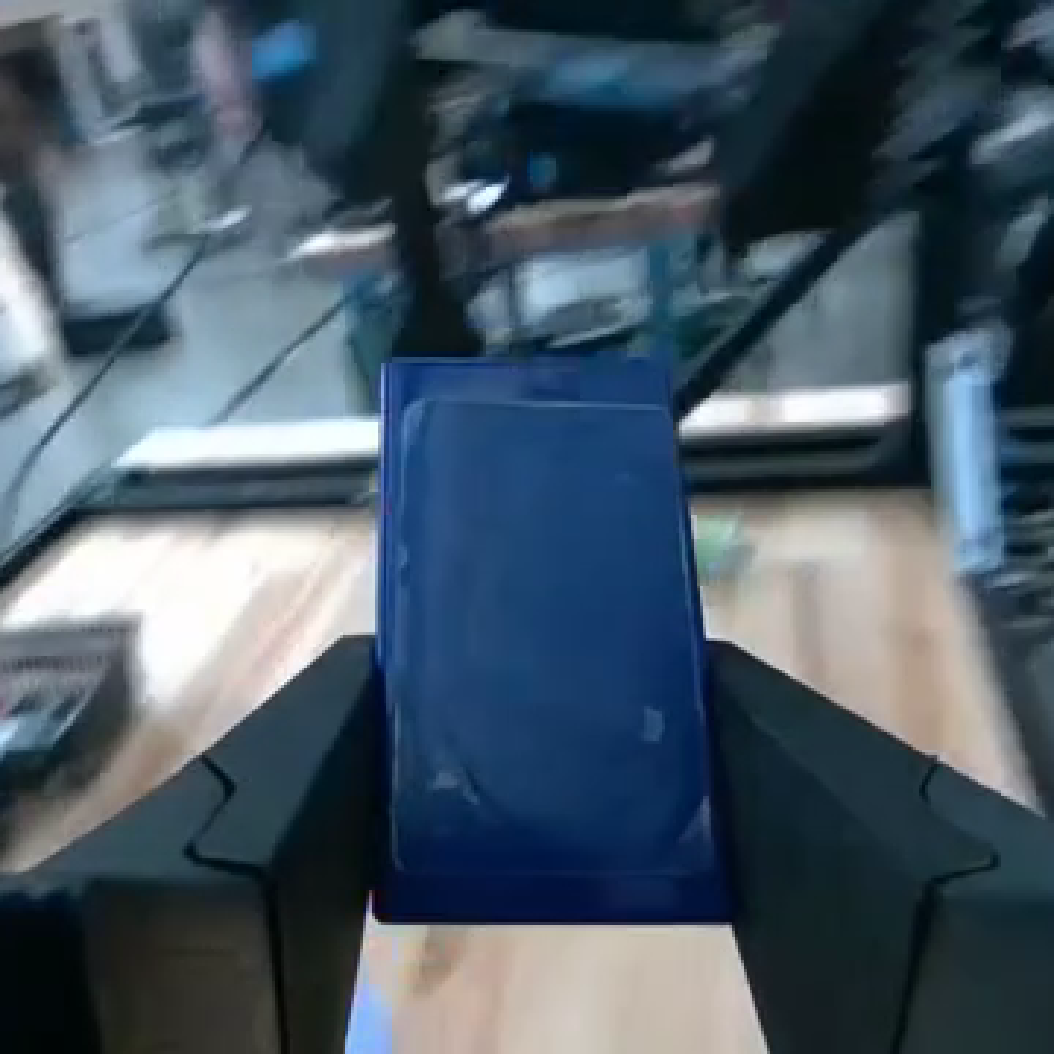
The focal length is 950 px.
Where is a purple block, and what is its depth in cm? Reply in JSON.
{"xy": [546, 674], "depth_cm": 9.6}
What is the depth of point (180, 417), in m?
3.44
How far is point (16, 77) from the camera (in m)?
3.96
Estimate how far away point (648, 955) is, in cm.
40.4
